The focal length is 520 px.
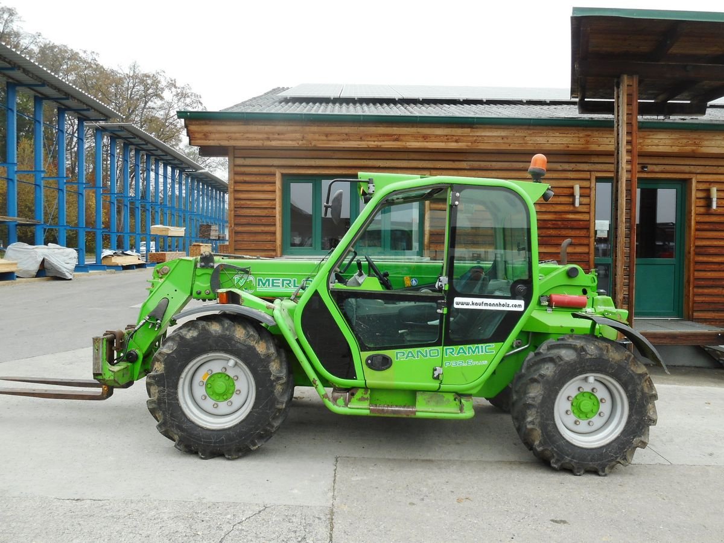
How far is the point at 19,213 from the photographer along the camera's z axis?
1187 inches

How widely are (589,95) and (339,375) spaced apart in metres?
6.54

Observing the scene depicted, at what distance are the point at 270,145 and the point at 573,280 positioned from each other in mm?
5908

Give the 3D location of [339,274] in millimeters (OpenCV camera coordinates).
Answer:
(-174, 21, 3984)

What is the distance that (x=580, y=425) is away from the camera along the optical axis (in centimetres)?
386

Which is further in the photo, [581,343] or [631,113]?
[631,113]

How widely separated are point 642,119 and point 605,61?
268 cm

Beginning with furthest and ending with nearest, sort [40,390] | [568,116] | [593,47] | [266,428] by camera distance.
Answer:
[568,116]
[593,47]
[40,390]
[266,428]

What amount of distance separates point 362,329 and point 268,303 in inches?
33.7

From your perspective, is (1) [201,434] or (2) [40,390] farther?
(2) [40,390]

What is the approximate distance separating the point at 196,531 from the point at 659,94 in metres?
8.44

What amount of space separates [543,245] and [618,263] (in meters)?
2.14

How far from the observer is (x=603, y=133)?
8664 millimetres

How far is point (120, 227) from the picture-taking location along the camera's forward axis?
3312 centimetres

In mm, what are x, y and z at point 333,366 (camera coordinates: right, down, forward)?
(-210, 710, 3861)

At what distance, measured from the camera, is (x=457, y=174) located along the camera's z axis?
29.9ft

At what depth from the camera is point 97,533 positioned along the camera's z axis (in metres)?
2.82

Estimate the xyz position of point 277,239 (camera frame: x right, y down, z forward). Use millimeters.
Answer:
(-1449, -556, 8898)

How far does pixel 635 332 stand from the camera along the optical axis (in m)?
3.98

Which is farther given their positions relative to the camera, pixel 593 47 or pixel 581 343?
pixel 593 47

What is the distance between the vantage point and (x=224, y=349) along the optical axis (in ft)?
12.6

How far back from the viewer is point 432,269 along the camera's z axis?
4.38 metres

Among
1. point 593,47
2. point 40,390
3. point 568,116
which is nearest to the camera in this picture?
point 40,390
